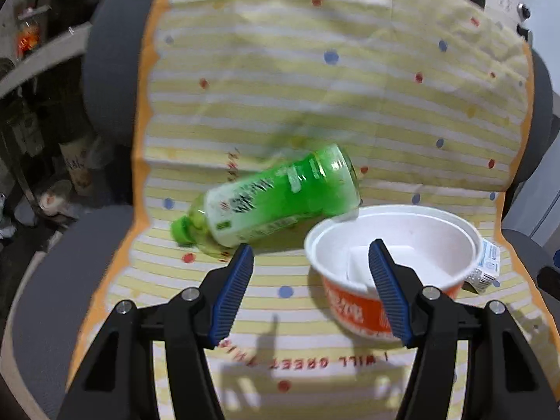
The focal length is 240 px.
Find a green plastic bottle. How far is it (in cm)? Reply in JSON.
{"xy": [260, 204], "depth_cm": 22.2}
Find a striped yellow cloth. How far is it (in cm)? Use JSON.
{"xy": [272, 57], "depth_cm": 22.6}
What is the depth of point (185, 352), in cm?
4.8
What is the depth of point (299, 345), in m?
0.172
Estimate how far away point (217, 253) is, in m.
0.252
